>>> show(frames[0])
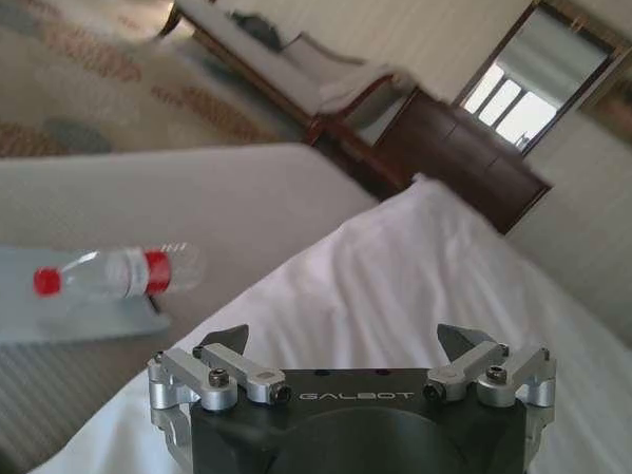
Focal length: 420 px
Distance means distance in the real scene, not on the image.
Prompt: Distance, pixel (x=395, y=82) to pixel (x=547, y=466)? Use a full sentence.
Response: As the crow flies, pixel (x=395, y=82) to pixel (x=547, y=466) is 2.58 m.

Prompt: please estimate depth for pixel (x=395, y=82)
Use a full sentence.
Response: Pixel (x=395, y=82) sits 2.72 m from the camera.

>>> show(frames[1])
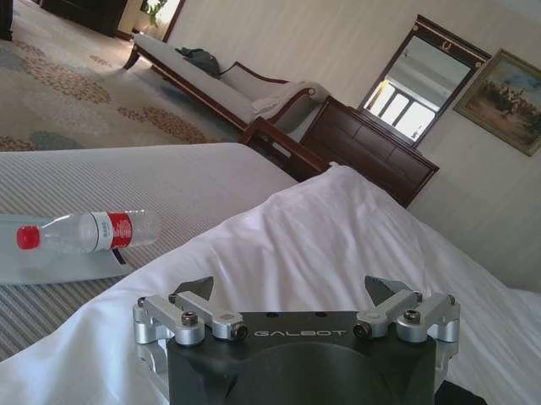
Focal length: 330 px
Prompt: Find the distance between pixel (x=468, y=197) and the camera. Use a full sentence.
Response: In camera coordinates, pixel (x=468, y=197) has a depth of 3.21 m.

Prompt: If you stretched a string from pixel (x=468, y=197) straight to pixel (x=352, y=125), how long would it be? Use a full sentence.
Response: A string stretched from pixel (x=468, y=197) to pixel (x=352, y=125) would measure 1.36 m.

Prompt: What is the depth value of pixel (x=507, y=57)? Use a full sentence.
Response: The distance from the camera to pixel (x=507, y=57) is 2.90 m.

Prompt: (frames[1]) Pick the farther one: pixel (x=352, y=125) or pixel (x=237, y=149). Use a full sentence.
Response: Depth comparison of pixel (x=352, y=125) and pixel (x=237, y=149): the farther is pixel (x=352, y=125).

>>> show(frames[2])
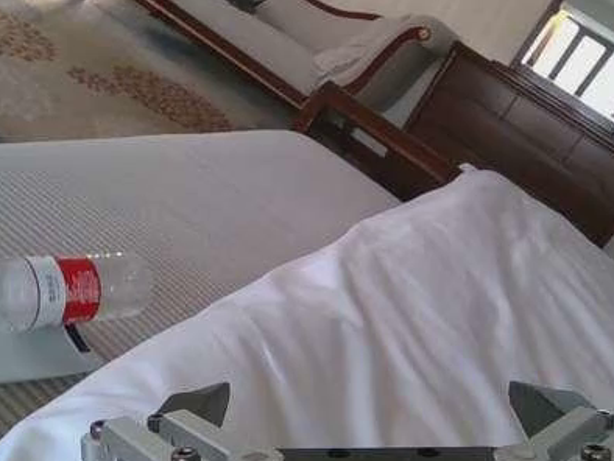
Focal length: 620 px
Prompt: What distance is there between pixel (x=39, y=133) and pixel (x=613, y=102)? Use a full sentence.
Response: In the real scene, pixel (x=39, y=133) and pixel (x=613, y=102) are separated by 2.73 m, point to point.

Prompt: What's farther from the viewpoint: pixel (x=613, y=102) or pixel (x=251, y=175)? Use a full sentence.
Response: From the camera's viewpoint, the farther of pixel (x=613, y=102) and pixel (x=251, y=175) is pixel (x=613, y=102).

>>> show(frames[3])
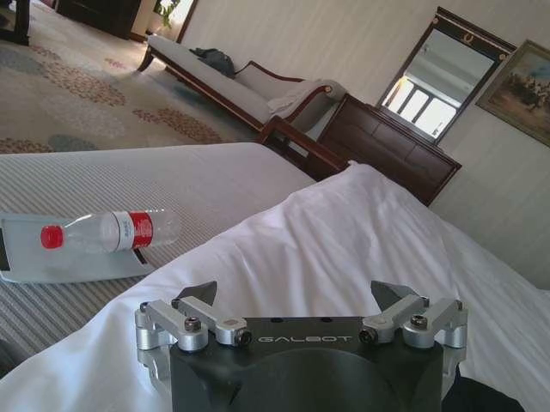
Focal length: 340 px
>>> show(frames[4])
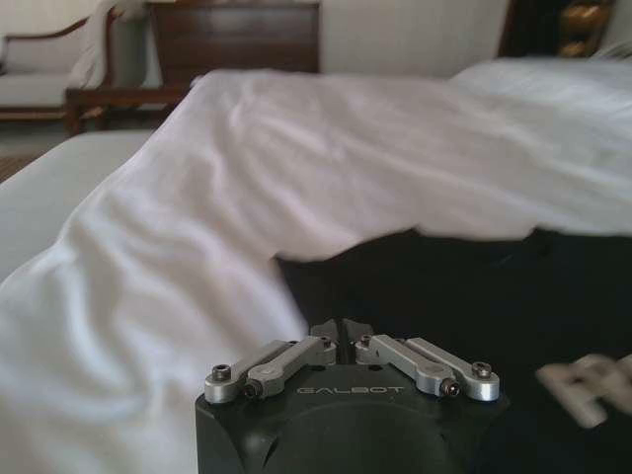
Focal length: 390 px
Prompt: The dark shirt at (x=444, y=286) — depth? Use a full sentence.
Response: From where the picture was taken, the dark shirt at (x=444, y=286) is about 0.36 m away.

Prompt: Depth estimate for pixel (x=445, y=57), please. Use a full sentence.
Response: From the viewpoint of this photo, pixel (x=445, y=57) is 3.29 m away.

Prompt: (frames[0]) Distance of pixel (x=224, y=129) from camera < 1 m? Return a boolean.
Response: False

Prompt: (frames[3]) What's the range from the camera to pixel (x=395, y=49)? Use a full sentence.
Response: The camera is separated from pixel (x=395, y=49) by 3.19 m.

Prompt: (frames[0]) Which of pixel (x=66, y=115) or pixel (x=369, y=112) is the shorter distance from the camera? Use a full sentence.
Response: Pixel (x=66, y=115) and pixel (x=369, y=112) differ in depth, and the closer of them is pixel (x=66, y=115).

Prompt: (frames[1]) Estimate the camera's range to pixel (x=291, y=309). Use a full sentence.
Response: The camera is separated from pixel (x=291, y=309) by 0.39 m.

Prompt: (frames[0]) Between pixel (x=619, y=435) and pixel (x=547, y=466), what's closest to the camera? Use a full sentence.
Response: Measured from the camera, the closer of pixel (x=619, y=435) and pixel (x=547, y=466) is pixel (x=547, y=466).

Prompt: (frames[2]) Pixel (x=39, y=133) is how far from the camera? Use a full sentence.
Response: Measured from the camera, pixel (x=39, y=133) is 1.89 m away.

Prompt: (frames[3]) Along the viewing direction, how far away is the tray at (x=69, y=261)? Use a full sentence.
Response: Along the camera's viewing axis, the tray at (x=69, y=261) is 0.47 m out.

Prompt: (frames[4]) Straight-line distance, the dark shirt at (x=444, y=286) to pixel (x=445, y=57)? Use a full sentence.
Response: Taking depth into account, the dark shirt at (x=444, y=286) and pixel (x=445, y=57) are 3.49 m apart.

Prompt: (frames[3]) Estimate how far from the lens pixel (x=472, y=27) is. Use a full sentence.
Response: The camera sees pixel (x=472, y=27) at a depth of 2.89 m.

